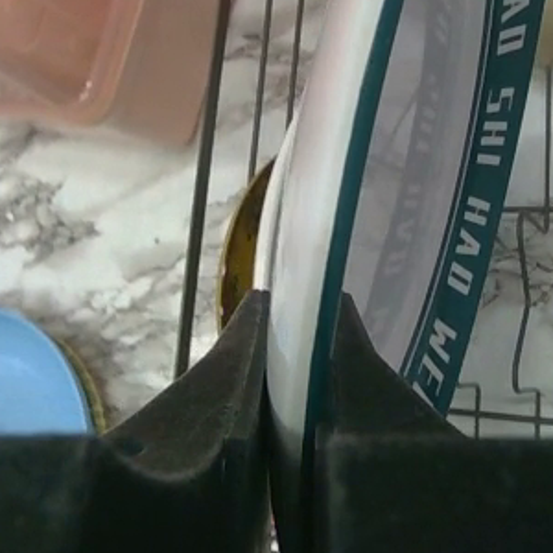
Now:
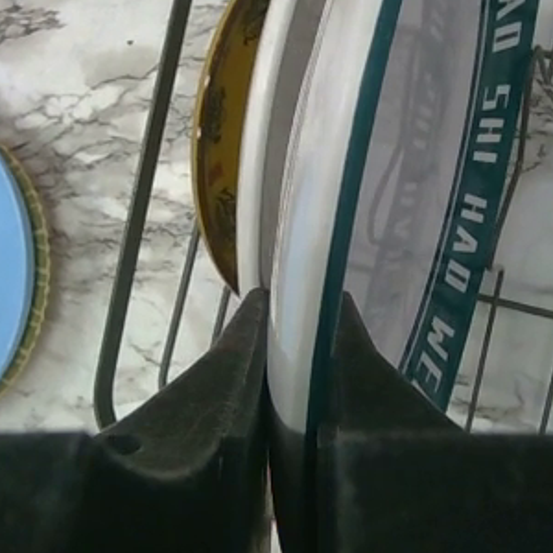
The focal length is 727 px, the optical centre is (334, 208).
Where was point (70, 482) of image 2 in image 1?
on the gripper
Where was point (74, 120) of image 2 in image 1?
[116, 310]
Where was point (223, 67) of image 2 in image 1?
[233, 260]
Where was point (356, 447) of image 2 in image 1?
on the gripper
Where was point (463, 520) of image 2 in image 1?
on the gripper
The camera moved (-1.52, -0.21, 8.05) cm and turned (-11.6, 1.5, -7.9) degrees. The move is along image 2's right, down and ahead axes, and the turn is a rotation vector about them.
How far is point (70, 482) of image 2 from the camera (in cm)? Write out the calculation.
In image 1: it moves with the camera, so can't triangulate
Depth: about 3.6 cm
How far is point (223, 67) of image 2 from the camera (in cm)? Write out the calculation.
In image 1: (233, 260)
Lens distortion: small
With the camera's turn undone = (233, 260) rotated by (11.6, -1.5, 7.9) degrees = (217, 97)
Shift in y = 97 - 67 = 30 px
Pixels from centre = 97 - 208 = -111 px
Depth = (focal length * move down - pixels from centre * move ahead) / shift = (727 * (-0.21) - (-111) * 8.05) / 30 = (-152.67 - (-893.55)) / 30 = 740.88 / 30 = 24.7 cm
